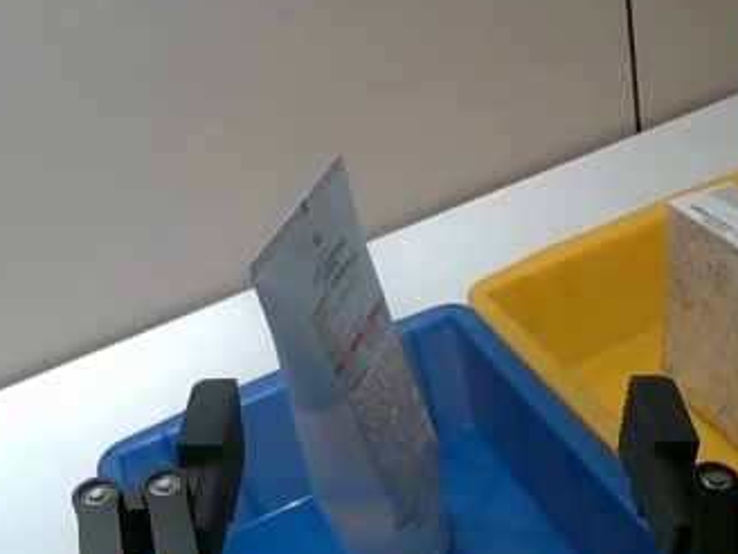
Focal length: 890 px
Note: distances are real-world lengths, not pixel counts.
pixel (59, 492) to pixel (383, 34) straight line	34.0 centimeters
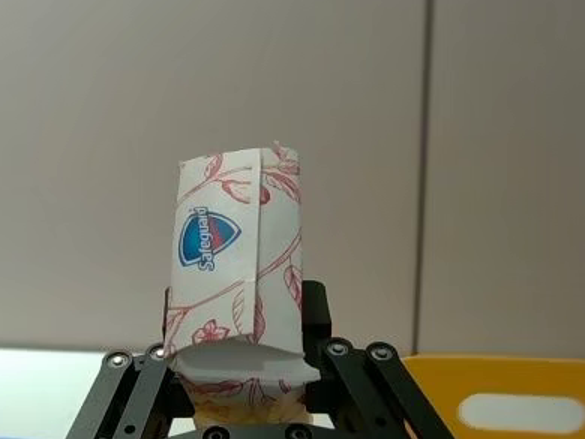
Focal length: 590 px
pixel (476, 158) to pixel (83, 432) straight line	41.6 centimeters
